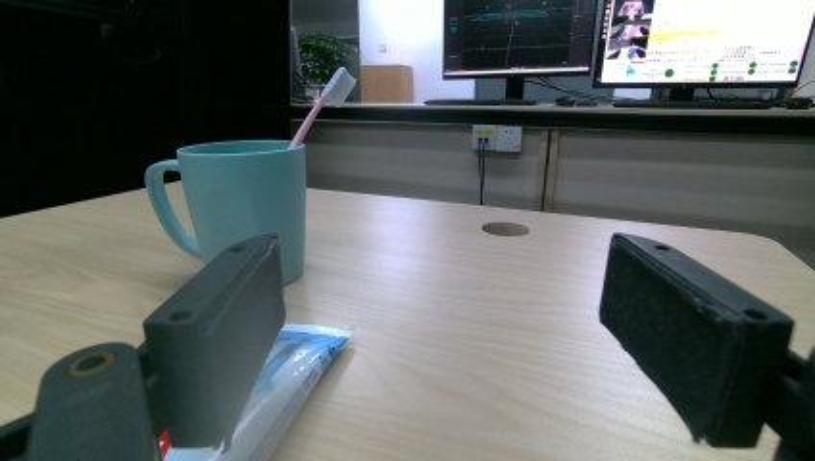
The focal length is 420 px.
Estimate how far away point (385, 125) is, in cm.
159.1
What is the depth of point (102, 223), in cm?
46.9
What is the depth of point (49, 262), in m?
0.359
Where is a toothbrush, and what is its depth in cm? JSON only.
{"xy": [337, 89], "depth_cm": 32.1}
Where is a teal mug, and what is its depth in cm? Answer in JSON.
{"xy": [241, 175], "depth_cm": 26.5}
